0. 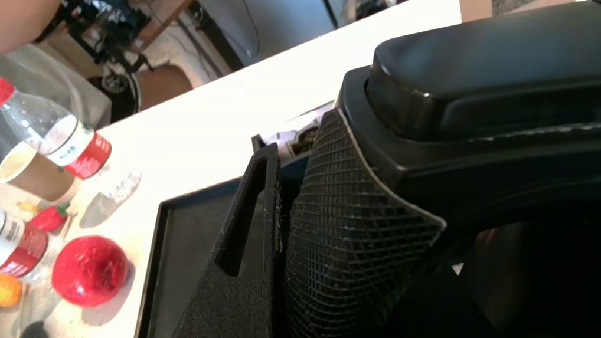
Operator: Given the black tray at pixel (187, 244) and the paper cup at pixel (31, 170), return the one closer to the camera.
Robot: The black tray.
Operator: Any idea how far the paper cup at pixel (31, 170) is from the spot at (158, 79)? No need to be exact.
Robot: About 31 inches.
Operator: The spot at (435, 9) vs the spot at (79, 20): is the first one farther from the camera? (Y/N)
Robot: N.
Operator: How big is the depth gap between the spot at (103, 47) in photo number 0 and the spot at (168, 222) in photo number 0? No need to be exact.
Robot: About 23 inches.
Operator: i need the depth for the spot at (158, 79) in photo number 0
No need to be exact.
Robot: About 50 inches.
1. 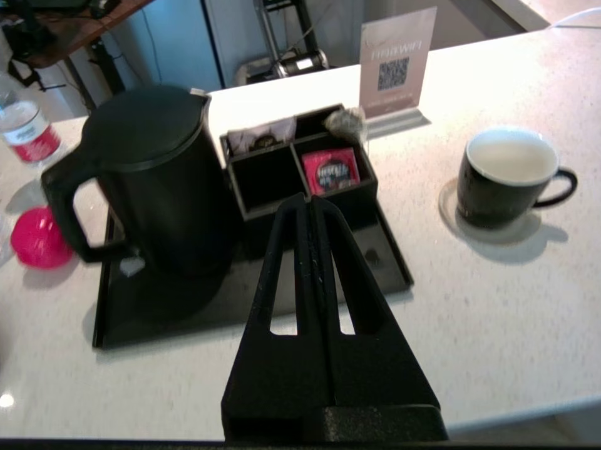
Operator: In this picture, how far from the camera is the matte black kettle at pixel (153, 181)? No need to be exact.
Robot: About 14 inches.
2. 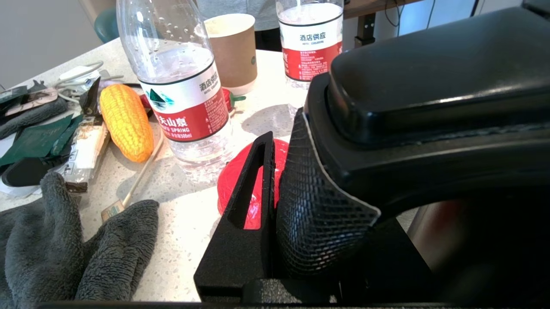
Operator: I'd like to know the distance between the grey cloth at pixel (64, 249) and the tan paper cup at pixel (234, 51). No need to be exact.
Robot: About 11 inches.
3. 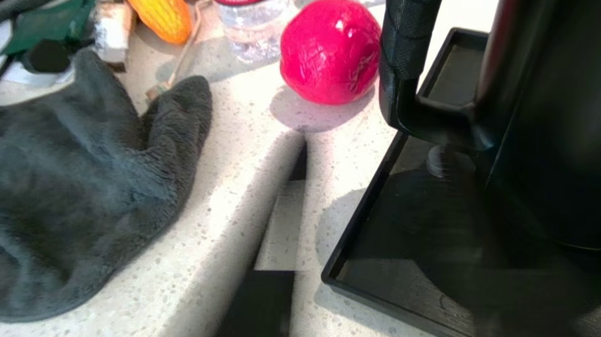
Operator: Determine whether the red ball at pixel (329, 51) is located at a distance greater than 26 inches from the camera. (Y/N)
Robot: N.
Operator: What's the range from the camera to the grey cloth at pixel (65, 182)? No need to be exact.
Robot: About 12 inches.
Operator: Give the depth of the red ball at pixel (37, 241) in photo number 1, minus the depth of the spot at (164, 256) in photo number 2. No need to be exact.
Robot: 9 inches.
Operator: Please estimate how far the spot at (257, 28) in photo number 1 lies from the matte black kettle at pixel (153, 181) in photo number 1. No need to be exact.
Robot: About 66 inches.
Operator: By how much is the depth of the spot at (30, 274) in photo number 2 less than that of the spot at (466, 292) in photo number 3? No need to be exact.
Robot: 2 inches.
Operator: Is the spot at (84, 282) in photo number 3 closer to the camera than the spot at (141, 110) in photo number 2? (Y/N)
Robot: Y.
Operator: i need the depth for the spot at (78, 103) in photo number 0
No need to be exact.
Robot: About 40 inches.
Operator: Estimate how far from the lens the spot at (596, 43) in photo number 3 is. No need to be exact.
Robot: About 6 inches.
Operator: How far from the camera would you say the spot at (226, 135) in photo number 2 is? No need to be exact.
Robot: About 10 inches.
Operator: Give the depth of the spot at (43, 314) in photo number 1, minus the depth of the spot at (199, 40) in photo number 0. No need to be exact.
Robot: -37 inches.
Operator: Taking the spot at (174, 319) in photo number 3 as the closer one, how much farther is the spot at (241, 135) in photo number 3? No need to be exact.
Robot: About 3 inches.
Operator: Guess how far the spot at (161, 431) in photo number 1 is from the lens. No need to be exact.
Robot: About 15 inches.
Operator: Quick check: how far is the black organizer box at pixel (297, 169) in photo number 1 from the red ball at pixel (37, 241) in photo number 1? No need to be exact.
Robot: About 13 inches.
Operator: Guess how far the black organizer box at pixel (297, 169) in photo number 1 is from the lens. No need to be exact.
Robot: About 20 inches.
